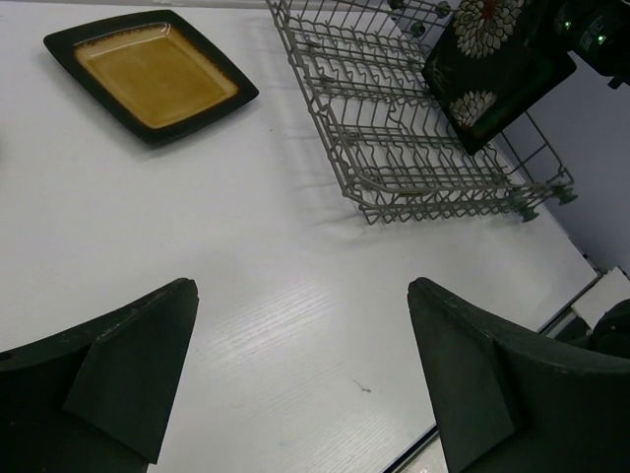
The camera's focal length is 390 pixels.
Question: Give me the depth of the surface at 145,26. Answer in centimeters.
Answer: Approx. 52.1 cm

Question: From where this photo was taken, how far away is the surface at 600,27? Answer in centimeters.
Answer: Approx. 39.0 cm

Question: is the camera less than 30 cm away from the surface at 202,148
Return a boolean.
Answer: False

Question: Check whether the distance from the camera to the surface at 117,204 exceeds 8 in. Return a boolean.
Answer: True

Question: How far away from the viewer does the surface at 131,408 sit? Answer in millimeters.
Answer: Approx. 98 mm

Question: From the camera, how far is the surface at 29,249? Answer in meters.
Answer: Approx. 0.353 m

